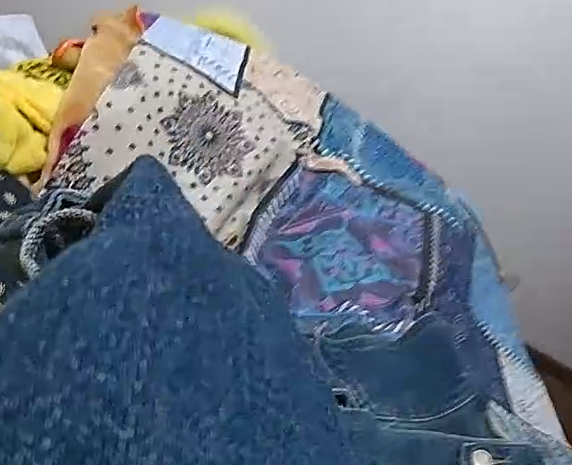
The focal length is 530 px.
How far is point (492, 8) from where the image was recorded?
4.301 ft

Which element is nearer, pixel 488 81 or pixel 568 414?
pixel 488 81

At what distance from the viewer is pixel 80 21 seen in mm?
1304

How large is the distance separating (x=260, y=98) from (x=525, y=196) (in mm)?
1319

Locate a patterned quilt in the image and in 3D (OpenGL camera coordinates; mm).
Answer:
(265, 152), at (-22, 89, -579)

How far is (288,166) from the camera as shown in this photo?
0.605 meters

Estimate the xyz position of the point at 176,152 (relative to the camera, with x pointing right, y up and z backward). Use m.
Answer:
(-0.106, 0.080, -0.505)

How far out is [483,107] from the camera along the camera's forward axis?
1479 millimetres

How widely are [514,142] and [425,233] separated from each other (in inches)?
43.94

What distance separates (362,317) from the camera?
475 mm

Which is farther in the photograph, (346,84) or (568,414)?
(568,414)

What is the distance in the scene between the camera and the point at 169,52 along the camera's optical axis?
545mm

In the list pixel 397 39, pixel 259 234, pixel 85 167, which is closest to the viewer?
pixel 85 167

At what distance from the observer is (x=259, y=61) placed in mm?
694

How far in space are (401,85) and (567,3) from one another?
582mm

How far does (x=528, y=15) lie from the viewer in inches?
51.75

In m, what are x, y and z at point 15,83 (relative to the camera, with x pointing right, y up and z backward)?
(-0.247, 0.146, -0.431)

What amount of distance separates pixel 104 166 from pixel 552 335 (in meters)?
2.079

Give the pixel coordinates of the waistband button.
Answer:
[481,461]
